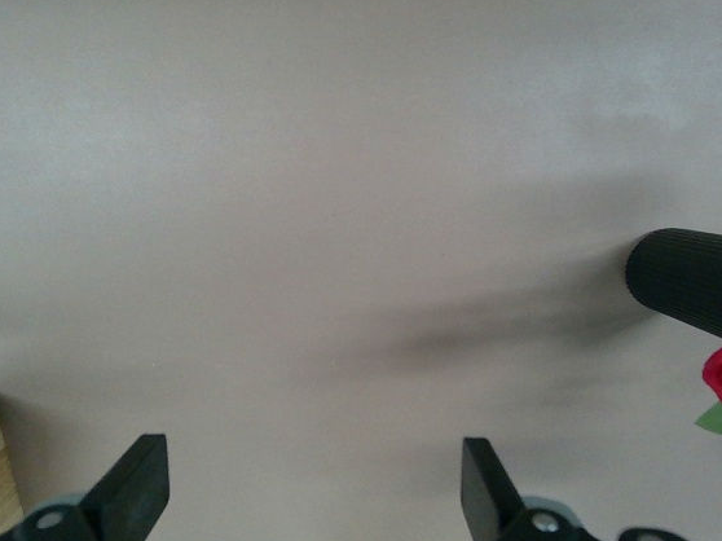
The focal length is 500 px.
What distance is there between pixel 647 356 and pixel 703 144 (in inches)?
9.82

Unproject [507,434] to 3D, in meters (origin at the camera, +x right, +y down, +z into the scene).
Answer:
(0.178, 0.198, 0.609)

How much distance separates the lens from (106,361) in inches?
22.59

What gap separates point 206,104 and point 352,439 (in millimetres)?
417

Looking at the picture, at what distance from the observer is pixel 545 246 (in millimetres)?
570

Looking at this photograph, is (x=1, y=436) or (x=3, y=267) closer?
(x=3, y=267)

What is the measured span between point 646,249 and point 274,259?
16.12 inches

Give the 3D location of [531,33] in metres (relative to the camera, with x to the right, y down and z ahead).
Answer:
(0.180, -0.252, 0.528)

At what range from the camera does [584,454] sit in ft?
2.025

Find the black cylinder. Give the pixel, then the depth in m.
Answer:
(699, 281), 0.454 m

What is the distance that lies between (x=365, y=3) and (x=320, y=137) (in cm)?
14.5

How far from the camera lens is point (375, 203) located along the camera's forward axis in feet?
1.817

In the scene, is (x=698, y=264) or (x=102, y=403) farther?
(x=102, y=403)

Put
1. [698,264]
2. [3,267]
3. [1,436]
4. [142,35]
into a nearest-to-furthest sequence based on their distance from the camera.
[698,264], [142,35], [3,267], [1,436]

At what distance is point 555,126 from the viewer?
54.6cm

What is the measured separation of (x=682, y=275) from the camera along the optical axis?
1.568 ft

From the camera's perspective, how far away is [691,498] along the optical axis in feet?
2.079

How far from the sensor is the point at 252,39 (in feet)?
1.700
